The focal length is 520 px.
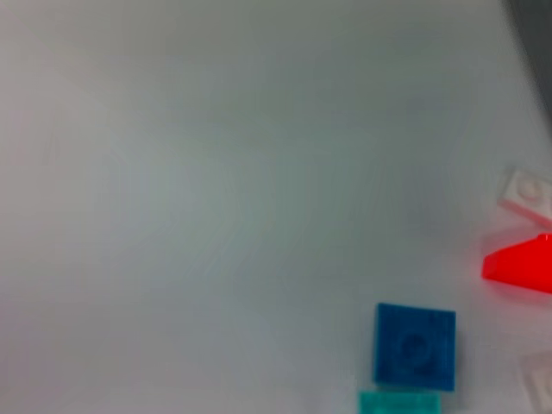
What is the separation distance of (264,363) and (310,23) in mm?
169

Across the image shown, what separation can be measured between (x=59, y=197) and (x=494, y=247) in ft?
0.67

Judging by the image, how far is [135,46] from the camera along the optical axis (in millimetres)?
265

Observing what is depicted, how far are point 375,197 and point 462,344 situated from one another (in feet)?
0.25

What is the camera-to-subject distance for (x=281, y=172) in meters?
0.25

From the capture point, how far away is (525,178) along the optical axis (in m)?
0.25

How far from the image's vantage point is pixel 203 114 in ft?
0.84

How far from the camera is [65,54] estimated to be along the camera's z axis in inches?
10.35

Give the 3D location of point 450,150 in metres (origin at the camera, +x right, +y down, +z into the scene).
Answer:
(0.082, -0.028, 0.254)

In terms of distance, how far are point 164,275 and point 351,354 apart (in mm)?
91

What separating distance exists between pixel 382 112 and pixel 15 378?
0.21m

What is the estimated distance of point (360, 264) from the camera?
24.0 centimetres

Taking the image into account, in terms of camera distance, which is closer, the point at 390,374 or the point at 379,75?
the point at 390,374

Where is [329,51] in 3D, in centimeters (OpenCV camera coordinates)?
(2.4, -8.0, 26.6)

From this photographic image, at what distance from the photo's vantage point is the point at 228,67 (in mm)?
263

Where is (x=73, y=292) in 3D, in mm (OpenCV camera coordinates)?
(-93, 38, 237)

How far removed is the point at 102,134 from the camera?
0.25 meters

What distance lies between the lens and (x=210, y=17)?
0.884ft

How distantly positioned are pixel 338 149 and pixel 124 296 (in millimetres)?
121
